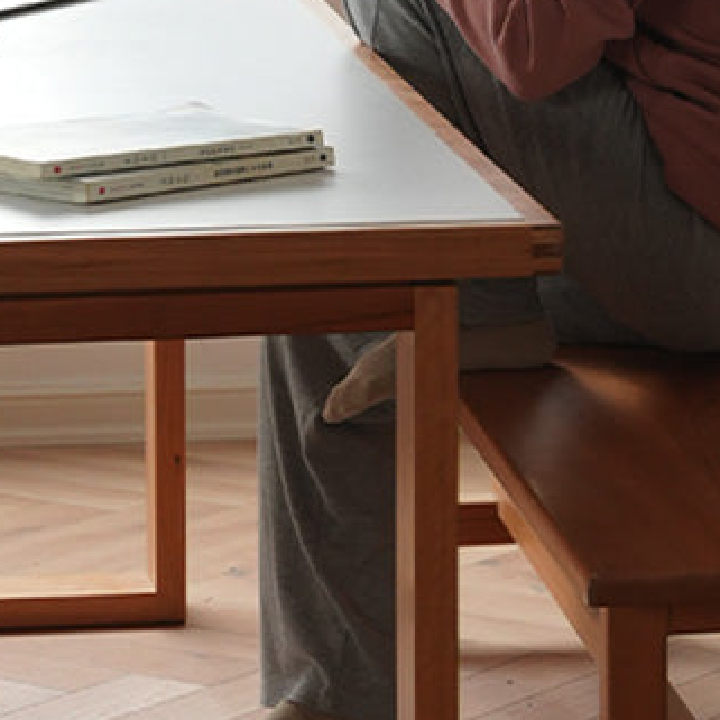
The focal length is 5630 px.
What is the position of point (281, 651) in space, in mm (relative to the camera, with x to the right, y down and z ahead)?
(-77, 285, 5502)

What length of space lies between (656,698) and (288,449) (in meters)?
1.14

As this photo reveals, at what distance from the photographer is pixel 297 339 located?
5224mm

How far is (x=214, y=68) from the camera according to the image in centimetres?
479

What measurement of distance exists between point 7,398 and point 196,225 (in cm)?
444

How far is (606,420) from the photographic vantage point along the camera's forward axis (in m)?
4.82

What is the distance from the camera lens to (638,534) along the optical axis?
4.30m

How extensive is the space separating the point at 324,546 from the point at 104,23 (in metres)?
0.54

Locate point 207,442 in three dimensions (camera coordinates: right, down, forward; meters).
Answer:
(-0.22, 0.12, 8.13)

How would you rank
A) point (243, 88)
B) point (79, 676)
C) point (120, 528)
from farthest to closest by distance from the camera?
1. point (120, 528)
2. point (79, 676)
3. point (243, 88)

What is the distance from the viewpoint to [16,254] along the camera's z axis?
363 cm

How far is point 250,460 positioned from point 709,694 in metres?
1.95

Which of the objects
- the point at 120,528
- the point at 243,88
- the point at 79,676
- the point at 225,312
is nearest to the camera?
the point at 225,312

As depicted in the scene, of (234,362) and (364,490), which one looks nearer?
(364,490)

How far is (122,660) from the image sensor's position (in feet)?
20.7

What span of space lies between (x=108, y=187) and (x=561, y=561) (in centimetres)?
63

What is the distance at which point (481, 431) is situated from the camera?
4.89 meters

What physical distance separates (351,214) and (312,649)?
5.53ft

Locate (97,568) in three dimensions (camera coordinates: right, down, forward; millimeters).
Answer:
(-326, 259, 6998)

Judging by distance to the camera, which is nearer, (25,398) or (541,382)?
(541,382)

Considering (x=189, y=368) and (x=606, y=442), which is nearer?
(x=606, y=442)

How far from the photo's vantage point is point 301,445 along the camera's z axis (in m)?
5.31

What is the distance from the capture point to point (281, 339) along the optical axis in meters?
5.26
